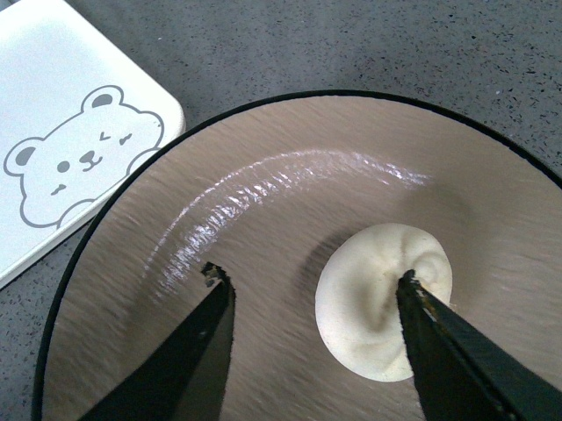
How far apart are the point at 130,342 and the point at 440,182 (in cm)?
15.4

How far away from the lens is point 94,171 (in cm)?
24.2

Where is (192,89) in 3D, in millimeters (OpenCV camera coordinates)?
(-67, -97, 267)

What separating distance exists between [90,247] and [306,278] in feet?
0.322

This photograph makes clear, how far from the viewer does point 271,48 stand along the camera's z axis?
0.898 ft

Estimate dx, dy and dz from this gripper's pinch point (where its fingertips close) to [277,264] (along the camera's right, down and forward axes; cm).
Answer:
(-1.1, 0.2, 6.6)

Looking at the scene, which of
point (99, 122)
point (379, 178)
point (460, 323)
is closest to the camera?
point (460, 323)

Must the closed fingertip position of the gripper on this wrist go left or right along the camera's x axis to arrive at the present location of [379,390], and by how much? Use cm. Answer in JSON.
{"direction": "right", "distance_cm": 2.9}

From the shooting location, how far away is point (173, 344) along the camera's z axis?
72mm

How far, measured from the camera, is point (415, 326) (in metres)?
0.087

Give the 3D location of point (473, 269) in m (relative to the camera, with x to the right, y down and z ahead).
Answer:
(0.081, 0.023, 0.146)

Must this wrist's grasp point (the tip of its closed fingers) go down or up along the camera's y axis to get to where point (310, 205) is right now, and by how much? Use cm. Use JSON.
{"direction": "up", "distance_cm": 2.6}

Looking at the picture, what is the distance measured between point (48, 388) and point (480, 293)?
0.172 metres

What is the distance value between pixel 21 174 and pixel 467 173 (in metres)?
0.289

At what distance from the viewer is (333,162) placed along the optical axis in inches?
6.96

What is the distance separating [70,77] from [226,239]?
23.4 cm

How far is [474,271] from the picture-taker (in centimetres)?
14.5

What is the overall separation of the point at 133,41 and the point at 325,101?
22.7 centimetres

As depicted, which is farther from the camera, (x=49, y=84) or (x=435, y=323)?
(x=49, y=84)

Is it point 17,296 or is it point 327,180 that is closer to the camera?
point 327,180

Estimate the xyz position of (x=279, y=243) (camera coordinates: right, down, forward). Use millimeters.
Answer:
(-1, 13, 171)

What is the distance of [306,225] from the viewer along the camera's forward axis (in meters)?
0.173

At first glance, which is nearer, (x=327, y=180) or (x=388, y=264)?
(x=388, y=264)

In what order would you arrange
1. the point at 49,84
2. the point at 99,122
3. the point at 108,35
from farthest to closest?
the point at 108,35, the point at 49,84, the point at 99,122

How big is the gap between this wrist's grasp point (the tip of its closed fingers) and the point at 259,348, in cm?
6.4

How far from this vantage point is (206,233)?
17.3 centimetres

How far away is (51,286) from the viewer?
0.679ft
